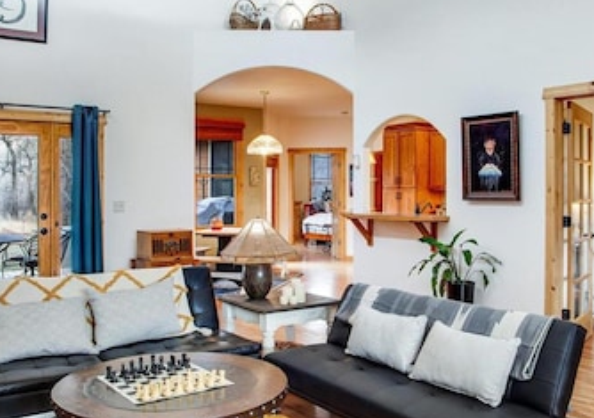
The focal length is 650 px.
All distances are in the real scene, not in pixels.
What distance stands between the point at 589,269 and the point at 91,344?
4214mm

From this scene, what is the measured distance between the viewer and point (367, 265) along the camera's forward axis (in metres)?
6.72

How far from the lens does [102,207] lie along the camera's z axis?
6428 mm

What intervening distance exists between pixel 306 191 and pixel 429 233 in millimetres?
8068

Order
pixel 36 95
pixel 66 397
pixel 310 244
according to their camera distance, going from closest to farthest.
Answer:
pixel 66 397 → pixel 36 95 → pixel 310 244

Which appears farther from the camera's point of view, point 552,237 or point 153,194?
point 153,194

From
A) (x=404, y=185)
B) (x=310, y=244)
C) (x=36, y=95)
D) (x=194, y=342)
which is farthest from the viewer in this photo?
(x=310, y=244)

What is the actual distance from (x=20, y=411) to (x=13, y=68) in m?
3.92

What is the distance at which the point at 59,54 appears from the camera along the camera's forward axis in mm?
6269

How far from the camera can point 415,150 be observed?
9.29 metres

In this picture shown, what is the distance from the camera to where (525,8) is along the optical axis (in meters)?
5.10

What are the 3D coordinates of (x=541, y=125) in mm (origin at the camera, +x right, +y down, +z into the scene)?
(1882, -639, 5004)

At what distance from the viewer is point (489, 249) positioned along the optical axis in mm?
5399

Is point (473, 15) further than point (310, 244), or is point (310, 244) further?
point (310, 244)

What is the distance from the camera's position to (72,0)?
6335 mm

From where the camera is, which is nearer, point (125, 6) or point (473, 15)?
point (473, 15)

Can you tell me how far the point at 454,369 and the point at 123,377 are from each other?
1.44 metres

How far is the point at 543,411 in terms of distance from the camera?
8.83 feet

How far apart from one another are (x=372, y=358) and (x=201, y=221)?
7503 millimetres

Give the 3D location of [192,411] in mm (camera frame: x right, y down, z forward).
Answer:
(-382, 748, 2386)

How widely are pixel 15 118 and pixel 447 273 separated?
13.6 ft

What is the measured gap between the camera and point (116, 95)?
656 centimetres

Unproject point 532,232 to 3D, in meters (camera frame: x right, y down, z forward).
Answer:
(1.85, 0.18, 5.08)
